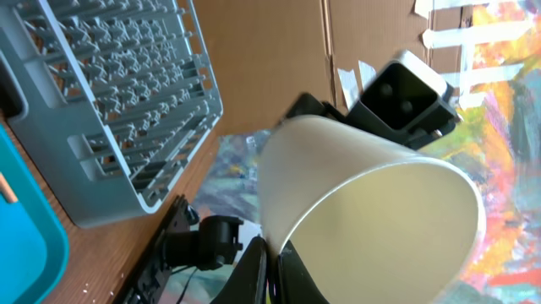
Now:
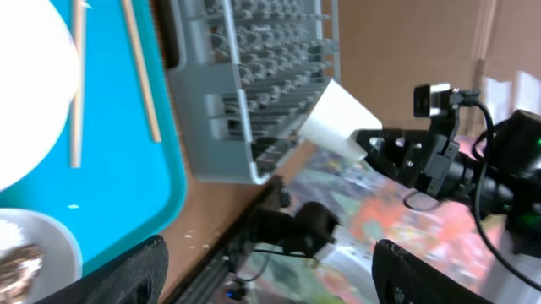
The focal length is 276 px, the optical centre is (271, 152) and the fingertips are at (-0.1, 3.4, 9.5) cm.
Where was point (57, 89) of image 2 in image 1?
out of view
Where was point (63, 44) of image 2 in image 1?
out of view
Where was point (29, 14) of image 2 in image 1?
out of view
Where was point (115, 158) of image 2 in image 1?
out of view
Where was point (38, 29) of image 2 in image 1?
out of view
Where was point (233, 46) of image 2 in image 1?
[83, 83]
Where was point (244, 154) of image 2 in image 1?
[128, 188]
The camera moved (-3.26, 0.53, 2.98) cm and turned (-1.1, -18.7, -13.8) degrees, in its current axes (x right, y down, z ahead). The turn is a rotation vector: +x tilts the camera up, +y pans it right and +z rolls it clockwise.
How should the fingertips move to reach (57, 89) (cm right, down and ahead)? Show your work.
In image 1: out of view, so can't triangulate
Estimated depth ≈ 20.9 cm
Right of the camera ≈ -16.4 cm
Down from the camera ≈ -4.9 cm
From the fingertips = (right, down, depth) - fingertips = (-16.4, -4.9, 20.9) - (-0.1, 3.4, 9.5) = (-16.3, -8.3, 11.4) cm
Between the fingers? no
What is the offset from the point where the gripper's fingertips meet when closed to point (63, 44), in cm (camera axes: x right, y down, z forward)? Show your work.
In image 1: out of view, so can't triangulate
Estimated depth ≈ 19.7 cm
Right of the camera ≈ -15.1 cm
Down from the camera ≈ -7.9 cm
From the fingertips = (right, down, depth) - fingertips = (-15.1, -7.9, 19.7) - (-0.1, 3.4, 9.5) = (-15.0, -11.3, 10.2) cm
Between the fingers? no
